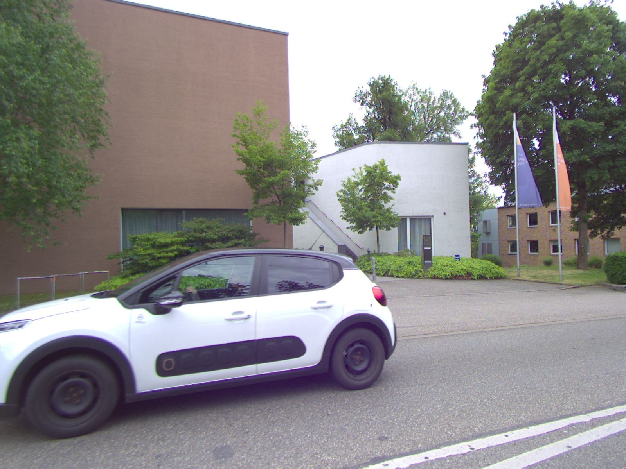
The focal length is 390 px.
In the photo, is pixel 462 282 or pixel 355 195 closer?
pixel 462 282

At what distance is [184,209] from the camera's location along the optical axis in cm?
1558

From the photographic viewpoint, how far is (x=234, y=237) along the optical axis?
45.4ft

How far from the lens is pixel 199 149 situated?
607 inches

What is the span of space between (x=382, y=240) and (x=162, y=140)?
12812 mm

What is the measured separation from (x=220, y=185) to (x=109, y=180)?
380cm

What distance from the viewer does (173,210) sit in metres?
15.4

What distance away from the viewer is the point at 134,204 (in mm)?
14571

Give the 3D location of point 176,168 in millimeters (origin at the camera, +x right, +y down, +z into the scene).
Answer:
(-5151, -2408, 15069)

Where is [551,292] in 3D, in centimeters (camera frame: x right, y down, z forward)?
(783, 185, 1213)

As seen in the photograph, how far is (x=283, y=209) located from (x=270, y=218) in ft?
2.18

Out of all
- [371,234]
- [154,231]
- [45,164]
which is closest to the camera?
[45,164]

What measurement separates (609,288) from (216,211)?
15.1 meters

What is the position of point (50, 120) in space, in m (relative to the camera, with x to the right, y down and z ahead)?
(-5.94, -2.48, 9.21)

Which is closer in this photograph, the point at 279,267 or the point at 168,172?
the point at 279,267

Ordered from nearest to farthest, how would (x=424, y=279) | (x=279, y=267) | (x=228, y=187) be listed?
(x=279, y=267) < (x=424, y=279) < (x=228, y=187)

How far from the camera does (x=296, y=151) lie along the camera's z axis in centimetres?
1395

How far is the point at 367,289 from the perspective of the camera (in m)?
4.17

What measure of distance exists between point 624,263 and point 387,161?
1261 cm

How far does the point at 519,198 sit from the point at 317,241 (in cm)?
1141

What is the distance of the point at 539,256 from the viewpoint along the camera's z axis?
110 ft

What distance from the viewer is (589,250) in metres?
35.8

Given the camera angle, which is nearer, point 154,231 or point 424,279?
point 154,231
